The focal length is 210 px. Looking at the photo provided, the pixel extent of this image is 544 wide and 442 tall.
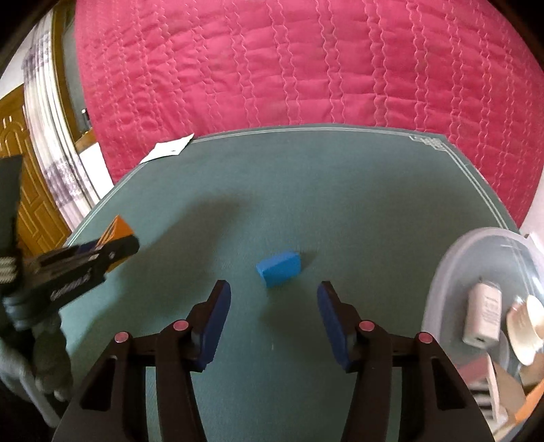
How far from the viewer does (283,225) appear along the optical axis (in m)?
0.208

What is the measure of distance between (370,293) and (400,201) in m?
0.126

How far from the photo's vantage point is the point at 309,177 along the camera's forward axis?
0.861 ft

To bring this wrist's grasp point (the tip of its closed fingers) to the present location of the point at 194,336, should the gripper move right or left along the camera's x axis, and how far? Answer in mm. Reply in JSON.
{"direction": "left", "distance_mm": 31}

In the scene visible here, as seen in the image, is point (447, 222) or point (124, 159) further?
point (124, 159)

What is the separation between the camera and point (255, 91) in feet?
1.335

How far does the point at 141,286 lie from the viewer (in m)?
0.179

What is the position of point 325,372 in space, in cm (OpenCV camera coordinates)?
(3.3, 9.0, 10.8)

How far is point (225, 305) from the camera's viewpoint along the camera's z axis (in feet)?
0.353

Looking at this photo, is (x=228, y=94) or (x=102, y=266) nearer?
(x=102, y=266)

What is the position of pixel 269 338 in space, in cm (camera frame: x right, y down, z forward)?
(-0.2, 7.5, 13.1)

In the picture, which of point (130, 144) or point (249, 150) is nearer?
point (249, 150)

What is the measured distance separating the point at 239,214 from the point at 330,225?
0.332ft

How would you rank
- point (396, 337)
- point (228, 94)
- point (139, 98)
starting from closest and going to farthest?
point (396, 337) < point (228, 94) < point (139, 98)

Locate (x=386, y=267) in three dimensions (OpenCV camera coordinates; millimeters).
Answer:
(94, 31, 154)

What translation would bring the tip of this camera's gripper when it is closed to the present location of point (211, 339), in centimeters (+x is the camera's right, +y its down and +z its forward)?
(-2.7, 1.0, -5.2)

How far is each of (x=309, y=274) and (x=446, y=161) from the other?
12.92 inches

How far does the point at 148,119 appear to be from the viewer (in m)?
0.501

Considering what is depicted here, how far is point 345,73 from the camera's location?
0.329 m

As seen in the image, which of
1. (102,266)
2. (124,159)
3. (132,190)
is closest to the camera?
(102,266)

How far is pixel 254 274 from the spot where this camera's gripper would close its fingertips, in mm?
46

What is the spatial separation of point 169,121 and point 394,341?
0.662 metres

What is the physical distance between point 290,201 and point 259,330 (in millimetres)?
145

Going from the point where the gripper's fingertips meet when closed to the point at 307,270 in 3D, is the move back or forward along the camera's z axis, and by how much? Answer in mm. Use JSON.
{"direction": "forward", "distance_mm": 37}

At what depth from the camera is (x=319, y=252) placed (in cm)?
17.7

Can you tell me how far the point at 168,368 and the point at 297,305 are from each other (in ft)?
0.358

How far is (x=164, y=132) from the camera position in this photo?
1.719 ft
